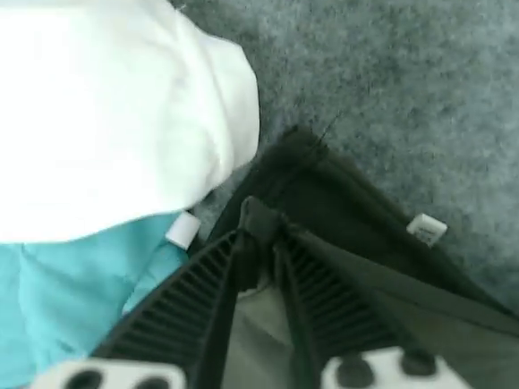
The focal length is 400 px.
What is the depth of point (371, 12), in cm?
18.6
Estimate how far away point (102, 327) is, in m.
0.14
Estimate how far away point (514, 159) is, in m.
0.20
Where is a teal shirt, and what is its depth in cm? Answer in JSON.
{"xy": [61, 300], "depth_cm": 14.1}
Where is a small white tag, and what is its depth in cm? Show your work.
Position in the image: (426, 228)
Endpoints: (419, 240), (433, 218)
Size in the image = √((433 − 419)² + (240 − 218)²) = 26 px
Actual size ≈ 1.3 cm
Distance = focal length × actual size / size in the image = 400 × 1.3 / 26 = 20.0 cm
